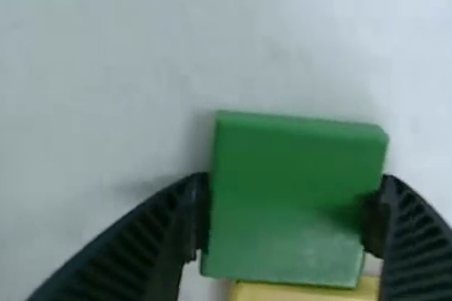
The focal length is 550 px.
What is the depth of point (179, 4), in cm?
12.6
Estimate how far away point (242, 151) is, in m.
0.12
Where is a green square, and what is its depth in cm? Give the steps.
Location: (296, 197)
Endpoints: (286, 283), (303, 118)
Size in the image = sqrt((303 - 286)^2 + (283 - 118)^2) = 166 px
Actual size ≈ 4.1 cm
Depth = focal length * actual size / size in the image = 550 * 4.1 / 166 = 13.6 cm
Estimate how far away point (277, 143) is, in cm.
12.2
